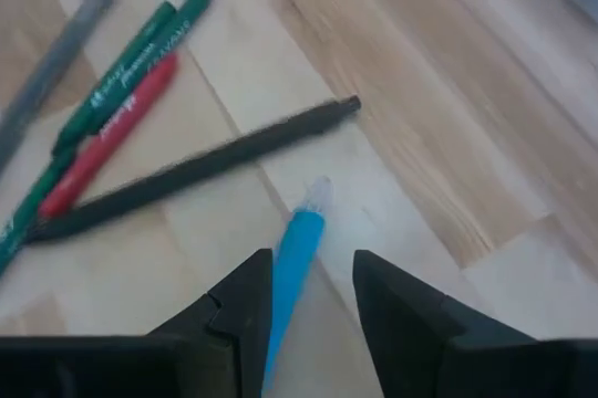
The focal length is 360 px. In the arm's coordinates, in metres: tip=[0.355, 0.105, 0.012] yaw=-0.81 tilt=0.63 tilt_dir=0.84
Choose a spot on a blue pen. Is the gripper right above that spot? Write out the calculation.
Blue pen: pixel (288, 269)
Where the gripper would land: (313, 268)
Gap right in the image ~ -0.008 m
Gap up in the image ~ 0.000 m
Image right, in the arm's axes = (cos(yaw), sin(yaw)) = (cos(-0.81), sin(-0.81)) = (0.689, -0.724)
Image up, in the arm's axes = (-sin(yaw), cos(yaw)) = (0.724, 0.689)
Move = gap right * image right + gap up * image up = -0.008 * (0.689, -0.724) + 0.000 * (0.724, 0.689) = (-0.006, 0.006) m
Target = tip + move = (0.355, 0.105) + (-0.006, 0.006) = (0.349, 0.111) m
Length of the move = sqrt((-0.006)**2 + 0.006**2) = 0.008 m
Lined up (within 0.02 m)? 0.008 < 0.02, so yes
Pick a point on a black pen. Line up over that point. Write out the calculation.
Black pen: pixel (196, 167)
Where the gripper would land: (313, 268)
Gap right in the image ~ -0.046 m
Gap up in the image ~ 0.041 m
Image right, in the arm's axes = (cos(yaw), sin(yaw)) = (cos(-0.81), sin(-0.81)) = (0.689, -0.724)
Image up, in the arm's axes = (-sin(yaw), cos(yaw)) = (0.724, 0.689)
Move = gap right * image right + gap up * image up = -0.046 * (0.689, -0.724) + 0.041 * (0.724, 0.689) = (-0.002, 0.062) m
Target = tip + move = (0.355, 0.105) + (-0.002, 0.062) = (0.353, 0.167) m
Length of the move = sqrt((-0.002)**2 + 0.062**2) = 0.062 m
Lined up to begin with (within 0.02 m)? 0.062 >= 0.02, so no
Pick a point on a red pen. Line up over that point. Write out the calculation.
Red pen: pixel (107, 135)
Where the gripper would land: (313, 268)
Gap right in the image ~ -0.085 m
Gap up in the image ~ 0.056 m
Image right, in the arm's axes = (cos(yaw), sin(yaw)) = (cos(-0.81), sin(-0.81)) = (0.689, -0.724)
Image up, in the arm's axes = (-sin(yaw), cos(yaw)) = (0.724, 0.689)
Move = gap right * image right + gap up * image up = -0.085 * (0.689, -0.724) + 0.056 * (0.724, 0.689) = (-0.018, 0.100) m
Target = tip + move = (0.355, 0.105) + (-0.018, 0.100) = (0.337, 0.205) m
Length of the move = sqrt((-0.018)**2 + 0.100**2) = 0.102 m
Lined up to begin with (within 0.02 m)? 0.102 >= 0.02, so no
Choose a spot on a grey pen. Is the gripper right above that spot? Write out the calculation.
Grey pen: pixel (13, 119)
Where the gripper would land: (313, 268)
Gap right in the image ~ -0.131 m
Gap up in the image ~ 0.065 m
Image right, in the arm's axes = (cos(yaw), sin(yaw)) = (cos(-0.81), sin(-0.81)) = (0.689, -0.724)
Image up, in the arm's axes = (-sin(yaw), cos(yaw)) = (0.724, 0.689)
Move = gap right * image right + gap up * image up = -0.131 * (0.689, -0.724) + 0.065 * (0.724, 0.689) = (-0.043, 0.140) m
Target = tip + move = (0.355, 0.105) + (-0.043, 0.140) = (0.312, 0.245) m
Length of the move = sqrt((-0.043)**2 + 0.140**2) = 0.146 m
Lined up (within 0.02 m)? 0.146 >= 0.02, so no
